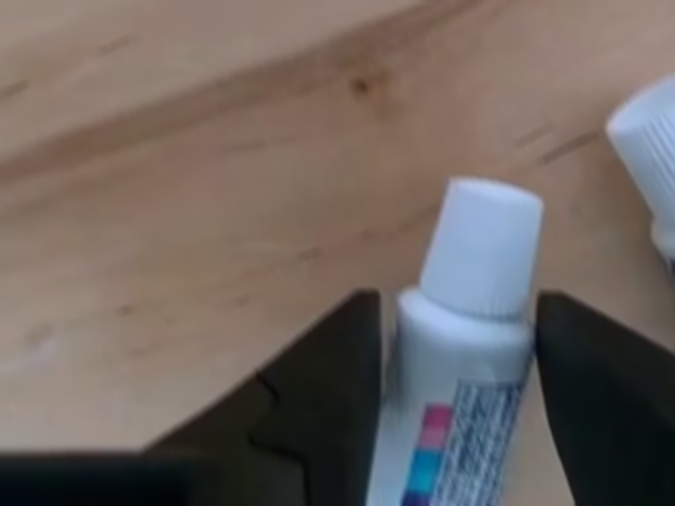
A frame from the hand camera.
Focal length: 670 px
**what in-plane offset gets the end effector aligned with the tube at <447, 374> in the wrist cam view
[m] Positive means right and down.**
[-0.004, 0.000]

